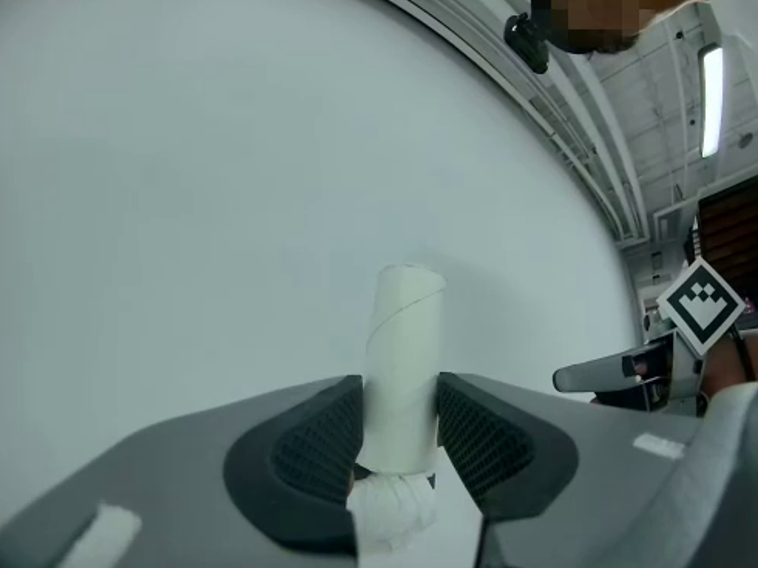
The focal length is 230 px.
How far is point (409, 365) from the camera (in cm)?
11.2
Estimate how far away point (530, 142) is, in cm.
112.0
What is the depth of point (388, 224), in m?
0.403
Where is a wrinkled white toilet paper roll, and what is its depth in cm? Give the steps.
Position in the image: (405, 335)
Opposite edges: (366, 367), (437, 372)
Apparent size = √((437 - 366)² + (372 - 367)²) = 71 px
True size ≈ 3.7 cm
Distance from the camera = focal length · true size / apparent size = 230 · 3.7 / 71 = 12.0 cm
